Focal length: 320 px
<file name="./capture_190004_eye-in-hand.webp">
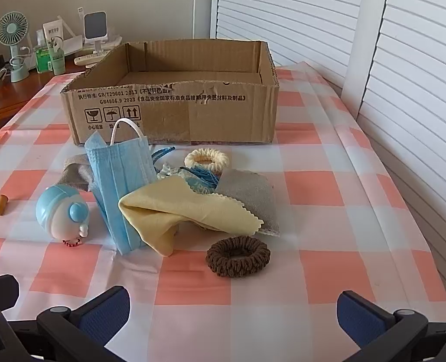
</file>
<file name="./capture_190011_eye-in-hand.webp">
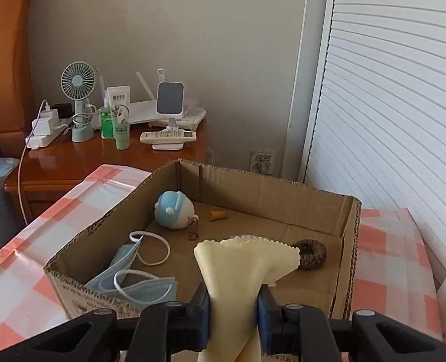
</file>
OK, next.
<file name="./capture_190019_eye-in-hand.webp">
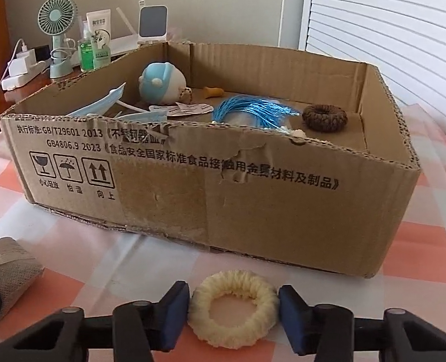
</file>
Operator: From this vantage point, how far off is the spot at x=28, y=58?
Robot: It's about 0.670 m away.
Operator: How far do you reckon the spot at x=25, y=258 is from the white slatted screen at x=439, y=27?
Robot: About 0.548 m.
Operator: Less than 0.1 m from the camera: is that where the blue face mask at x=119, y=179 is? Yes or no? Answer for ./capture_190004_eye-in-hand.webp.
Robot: No
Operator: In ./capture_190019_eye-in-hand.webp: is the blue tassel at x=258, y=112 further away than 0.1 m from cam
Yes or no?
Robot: Yes
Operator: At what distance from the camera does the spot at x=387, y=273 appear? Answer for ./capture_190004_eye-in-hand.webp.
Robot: The spot at x=387, y=273 sits about 0.240 m away.
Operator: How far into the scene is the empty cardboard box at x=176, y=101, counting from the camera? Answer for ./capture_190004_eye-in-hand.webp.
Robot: That's 0.351 m.
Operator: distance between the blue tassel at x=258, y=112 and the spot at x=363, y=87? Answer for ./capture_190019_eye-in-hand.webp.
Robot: 0.155 m
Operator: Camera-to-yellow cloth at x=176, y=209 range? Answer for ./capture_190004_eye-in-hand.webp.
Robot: 0.240 m, roughly.
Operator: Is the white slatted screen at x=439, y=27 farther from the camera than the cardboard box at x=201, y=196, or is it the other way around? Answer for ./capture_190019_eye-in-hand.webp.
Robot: The white slatted screen, I'd say.
